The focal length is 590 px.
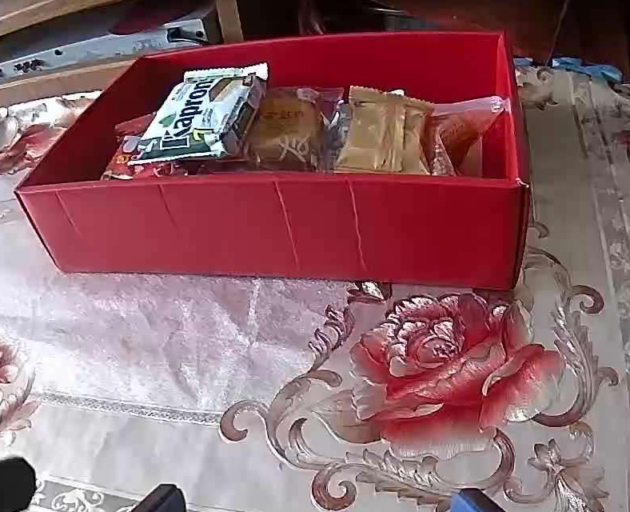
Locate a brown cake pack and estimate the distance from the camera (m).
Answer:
[285, 133], 0.332 m

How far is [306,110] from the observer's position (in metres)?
0.345

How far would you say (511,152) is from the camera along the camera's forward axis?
0.292 metres

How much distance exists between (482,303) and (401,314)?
4.2 cm

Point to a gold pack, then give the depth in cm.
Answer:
(384, 133), 33.0 cm

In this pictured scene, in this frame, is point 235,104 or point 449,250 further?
point 235,104

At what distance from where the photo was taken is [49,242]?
0.352 metres

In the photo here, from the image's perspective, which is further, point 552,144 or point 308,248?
point 552,144

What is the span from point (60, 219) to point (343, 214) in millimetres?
171

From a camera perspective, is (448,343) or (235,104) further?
(235,104)

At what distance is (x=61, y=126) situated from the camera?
550mm

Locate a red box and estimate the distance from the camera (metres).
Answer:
[280, 225], 0.305 metres

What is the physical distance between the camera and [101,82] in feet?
1.731

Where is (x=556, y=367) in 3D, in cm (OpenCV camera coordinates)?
(11.4, 5.0, 26.4)

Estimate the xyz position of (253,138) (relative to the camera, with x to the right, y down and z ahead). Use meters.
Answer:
(-0.034, -0.066, 0.330)

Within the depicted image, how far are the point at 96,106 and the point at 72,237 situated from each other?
0.113 meters

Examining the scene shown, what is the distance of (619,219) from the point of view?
328 mm

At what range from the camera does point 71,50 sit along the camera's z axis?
568mm

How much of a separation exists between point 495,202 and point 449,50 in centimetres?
18.5

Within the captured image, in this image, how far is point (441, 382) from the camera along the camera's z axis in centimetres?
26.9

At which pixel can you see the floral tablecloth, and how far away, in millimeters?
(168, 333), 318 millimeters
